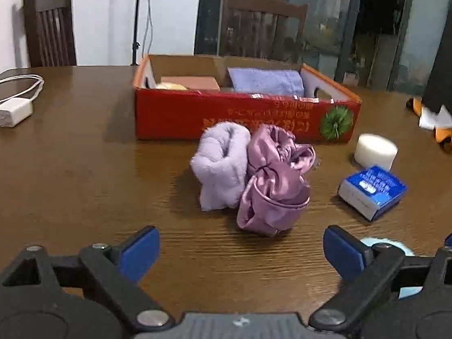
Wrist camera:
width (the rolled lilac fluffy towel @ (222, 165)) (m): 0.051
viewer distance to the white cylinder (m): 0.379
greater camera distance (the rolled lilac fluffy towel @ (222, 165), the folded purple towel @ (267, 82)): folded purple towel
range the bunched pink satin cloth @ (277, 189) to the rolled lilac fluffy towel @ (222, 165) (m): 0.051
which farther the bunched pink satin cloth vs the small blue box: small blue box
